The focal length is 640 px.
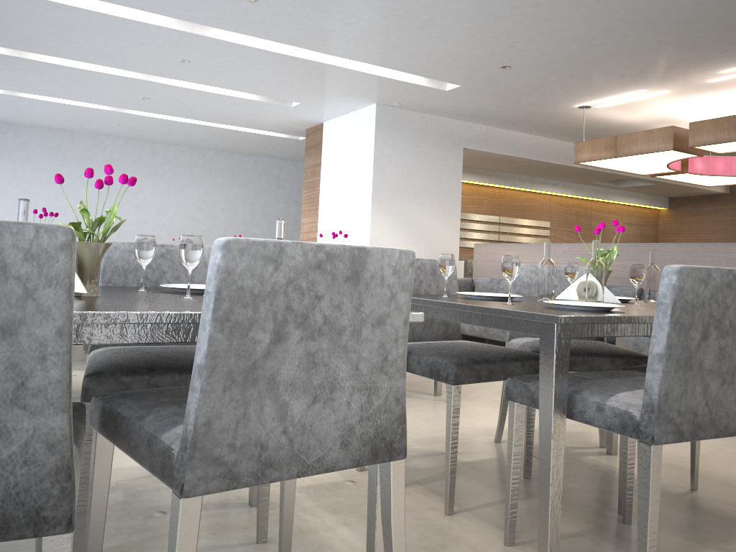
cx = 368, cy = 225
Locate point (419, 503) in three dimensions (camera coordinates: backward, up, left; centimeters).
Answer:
(-196, -86, -16)

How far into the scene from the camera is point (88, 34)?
525 cm

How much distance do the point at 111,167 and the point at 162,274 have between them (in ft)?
2.27

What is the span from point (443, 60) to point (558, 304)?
4071 millimetres

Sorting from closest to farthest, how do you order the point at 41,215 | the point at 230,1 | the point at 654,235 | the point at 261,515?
the point at 261,515
the point at 41,215
the point at 230,1
the point at 654,235

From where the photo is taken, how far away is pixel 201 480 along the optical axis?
0.92m

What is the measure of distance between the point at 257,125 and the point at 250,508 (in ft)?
23.3

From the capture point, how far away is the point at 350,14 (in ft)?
14.9

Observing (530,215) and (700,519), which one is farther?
(530,215)

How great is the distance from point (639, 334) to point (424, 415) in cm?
166

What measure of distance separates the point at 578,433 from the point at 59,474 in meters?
2.60

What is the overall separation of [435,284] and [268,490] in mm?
1037

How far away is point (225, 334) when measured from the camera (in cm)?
94

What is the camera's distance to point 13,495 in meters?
0.75

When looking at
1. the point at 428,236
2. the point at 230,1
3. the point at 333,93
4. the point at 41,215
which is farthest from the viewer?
the point at 428,236

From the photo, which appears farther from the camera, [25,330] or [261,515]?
[261,515]

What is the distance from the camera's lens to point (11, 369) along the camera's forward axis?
0.75m

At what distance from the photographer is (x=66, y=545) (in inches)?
30.9

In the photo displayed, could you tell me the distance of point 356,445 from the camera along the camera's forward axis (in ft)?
3.56

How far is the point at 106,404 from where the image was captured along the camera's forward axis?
121 cm

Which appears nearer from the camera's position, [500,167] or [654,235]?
[500,167]

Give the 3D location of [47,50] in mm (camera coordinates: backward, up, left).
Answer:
(-5725, 1579, 2891)

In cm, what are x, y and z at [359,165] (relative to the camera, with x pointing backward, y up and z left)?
(-725, 69, 9)
